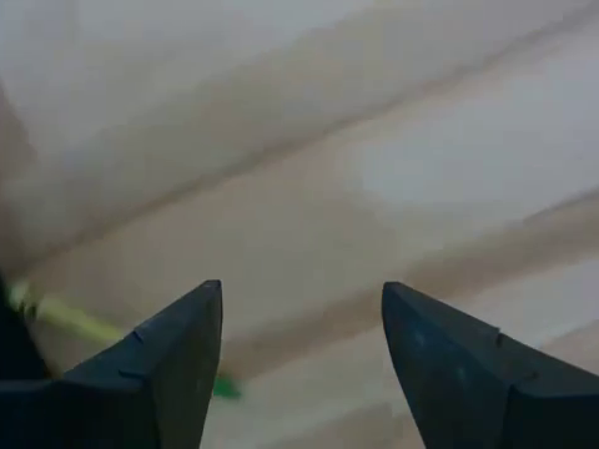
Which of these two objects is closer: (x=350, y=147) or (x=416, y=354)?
(x=416, y=354)

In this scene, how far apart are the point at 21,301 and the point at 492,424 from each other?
0.16m

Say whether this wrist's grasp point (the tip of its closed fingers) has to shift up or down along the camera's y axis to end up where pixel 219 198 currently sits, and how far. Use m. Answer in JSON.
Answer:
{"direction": "up", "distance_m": 0.029}

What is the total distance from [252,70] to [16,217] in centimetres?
10.4

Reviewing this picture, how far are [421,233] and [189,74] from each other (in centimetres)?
10.0

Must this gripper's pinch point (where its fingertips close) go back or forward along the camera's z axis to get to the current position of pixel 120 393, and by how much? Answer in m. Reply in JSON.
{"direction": "back", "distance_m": 0.063}

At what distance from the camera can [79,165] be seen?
14.2 centimetres

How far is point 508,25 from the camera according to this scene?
0.14 meters

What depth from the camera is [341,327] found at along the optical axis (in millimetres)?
153

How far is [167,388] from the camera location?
6.2 centimetres

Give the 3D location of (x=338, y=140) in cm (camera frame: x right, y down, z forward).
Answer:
(1.3, -2.9, 14.3)

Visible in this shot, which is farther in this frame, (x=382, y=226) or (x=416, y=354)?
(x=382, y=226)

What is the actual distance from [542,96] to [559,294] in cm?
7.1

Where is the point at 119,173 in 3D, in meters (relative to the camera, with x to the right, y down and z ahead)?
(-0.066, -0.018, 0.143)

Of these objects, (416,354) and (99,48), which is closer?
(416,354)

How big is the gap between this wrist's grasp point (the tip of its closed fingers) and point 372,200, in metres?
0.05

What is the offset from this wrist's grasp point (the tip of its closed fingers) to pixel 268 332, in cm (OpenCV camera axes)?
(-1.3, 2.1, 4.3)

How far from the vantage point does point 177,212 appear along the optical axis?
0.14m

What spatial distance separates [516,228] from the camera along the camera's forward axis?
0.15 metres

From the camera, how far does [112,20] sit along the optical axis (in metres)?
0.14

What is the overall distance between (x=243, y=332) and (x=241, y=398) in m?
0.03

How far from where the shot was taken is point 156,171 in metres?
0.14

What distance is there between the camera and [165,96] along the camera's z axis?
0.14m

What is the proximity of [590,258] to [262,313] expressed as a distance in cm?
11.9

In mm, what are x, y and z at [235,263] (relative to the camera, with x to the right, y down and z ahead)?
(-24, 15, 149)
